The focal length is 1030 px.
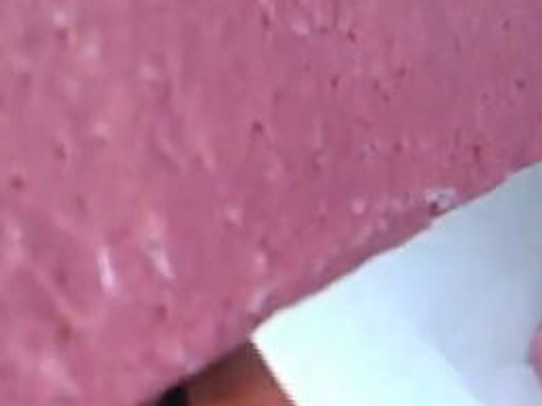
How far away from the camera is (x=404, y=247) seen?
296 millimetres

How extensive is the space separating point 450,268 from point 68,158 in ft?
0.751

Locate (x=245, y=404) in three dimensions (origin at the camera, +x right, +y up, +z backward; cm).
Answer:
(-0.2, -1.7, -9.1)

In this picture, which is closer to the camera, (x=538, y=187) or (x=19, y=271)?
(x=19, y=271)

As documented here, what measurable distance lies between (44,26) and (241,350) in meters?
0.037

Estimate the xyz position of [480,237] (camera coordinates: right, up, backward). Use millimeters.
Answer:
(59, -9, -303)

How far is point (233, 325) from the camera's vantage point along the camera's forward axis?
9.2cm

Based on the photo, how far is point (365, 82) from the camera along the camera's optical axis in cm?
10.6

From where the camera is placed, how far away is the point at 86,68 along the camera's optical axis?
0.081 metres

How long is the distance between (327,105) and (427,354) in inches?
7.68

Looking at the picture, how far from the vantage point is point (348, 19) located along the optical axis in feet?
0.345

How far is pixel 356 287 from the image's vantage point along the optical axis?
28.8 cm

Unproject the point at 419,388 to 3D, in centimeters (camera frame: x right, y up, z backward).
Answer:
(3.8, -4.8, -28.2)

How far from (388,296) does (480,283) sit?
27 millimetres

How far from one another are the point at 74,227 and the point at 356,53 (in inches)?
1.54

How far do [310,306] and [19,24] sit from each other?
0.213 metres

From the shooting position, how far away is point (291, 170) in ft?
0.321

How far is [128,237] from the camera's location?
84mm

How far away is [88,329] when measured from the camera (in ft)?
0.266
